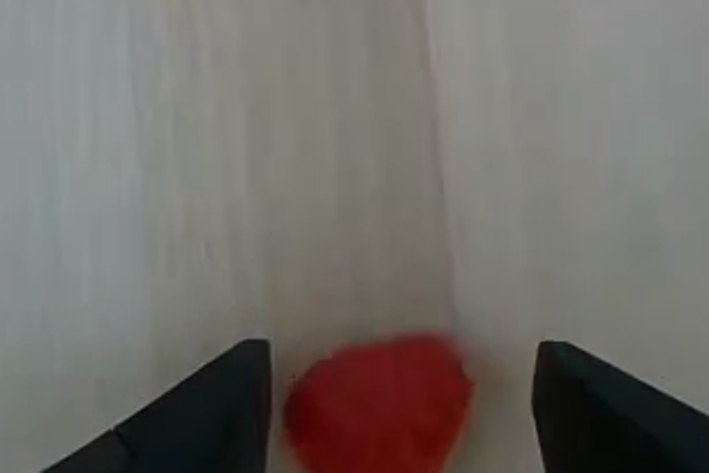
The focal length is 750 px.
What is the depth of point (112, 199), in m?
0.12
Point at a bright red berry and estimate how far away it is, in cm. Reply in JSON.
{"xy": [379, 425], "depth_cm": 11.0}
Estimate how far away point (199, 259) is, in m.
0.12
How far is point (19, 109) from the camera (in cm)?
12.6
